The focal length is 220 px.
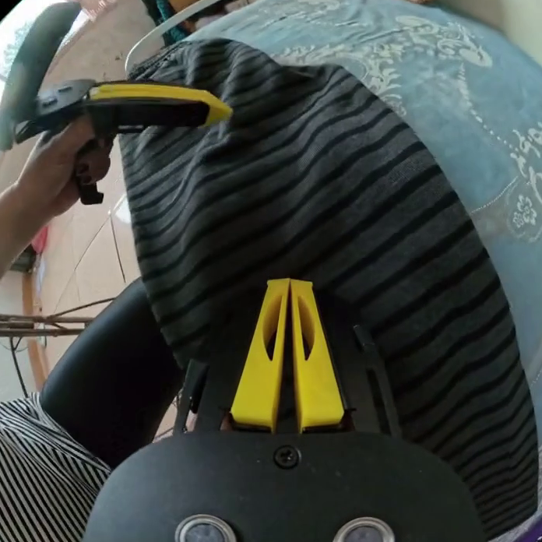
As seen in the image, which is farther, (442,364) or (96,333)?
(96,333)

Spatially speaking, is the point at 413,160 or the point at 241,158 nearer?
the point at 413,160

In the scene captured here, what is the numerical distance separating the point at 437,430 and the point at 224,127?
1.433ft

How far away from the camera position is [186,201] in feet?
0.885

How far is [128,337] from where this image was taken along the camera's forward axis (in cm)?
26.7

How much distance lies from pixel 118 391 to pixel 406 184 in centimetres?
44.2

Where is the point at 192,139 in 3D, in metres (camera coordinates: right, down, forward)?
(-0.120, -0.199, 0.289)

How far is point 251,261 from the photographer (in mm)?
231

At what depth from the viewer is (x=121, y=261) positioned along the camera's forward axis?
4.252 feet

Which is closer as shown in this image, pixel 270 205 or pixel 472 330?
pixel 472 330

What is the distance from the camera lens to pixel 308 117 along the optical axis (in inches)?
9.39

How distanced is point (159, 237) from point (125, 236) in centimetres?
135.0

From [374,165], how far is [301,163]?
8.0 cm

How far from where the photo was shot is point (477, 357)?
0.136 meters

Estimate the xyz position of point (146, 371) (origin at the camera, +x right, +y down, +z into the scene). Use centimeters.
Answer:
(-18.3, 14.0, 26.9)

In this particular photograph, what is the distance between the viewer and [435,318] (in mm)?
161

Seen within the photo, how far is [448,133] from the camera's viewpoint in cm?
21.4

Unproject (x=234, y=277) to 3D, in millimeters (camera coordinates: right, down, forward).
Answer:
(-40, 7, 234)

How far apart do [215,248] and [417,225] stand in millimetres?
212

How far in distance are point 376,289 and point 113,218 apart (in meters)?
1.860

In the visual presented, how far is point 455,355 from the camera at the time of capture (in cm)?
14.7
